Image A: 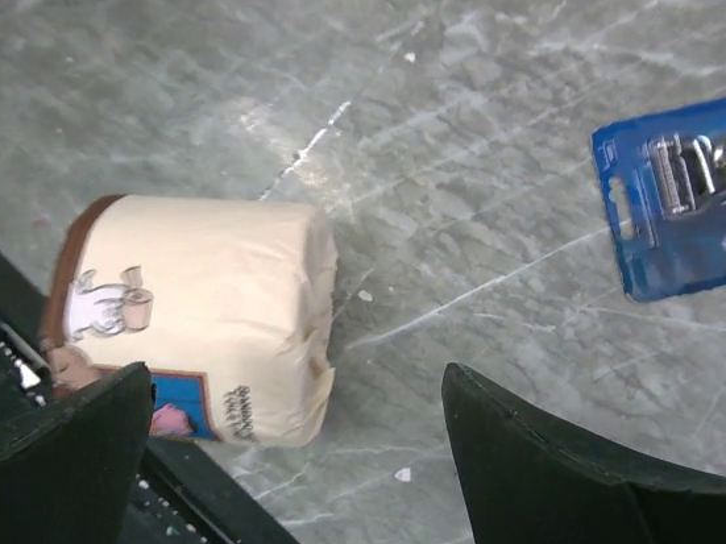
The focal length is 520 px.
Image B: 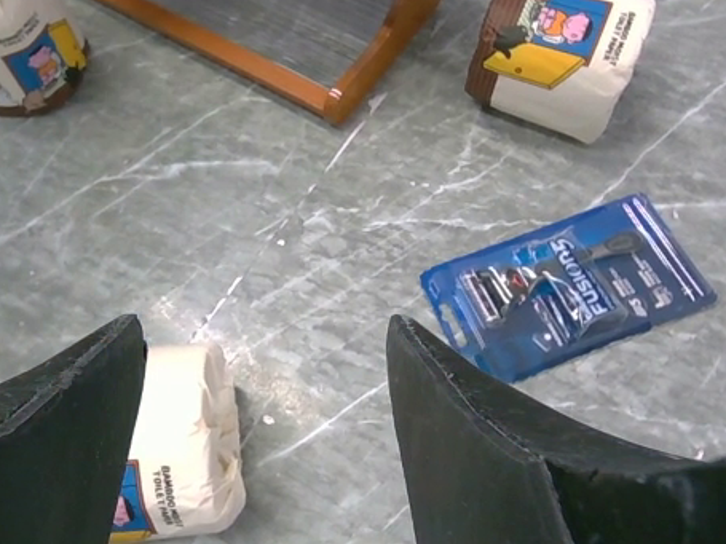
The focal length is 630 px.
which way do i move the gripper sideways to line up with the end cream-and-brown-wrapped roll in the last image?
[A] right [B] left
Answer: A
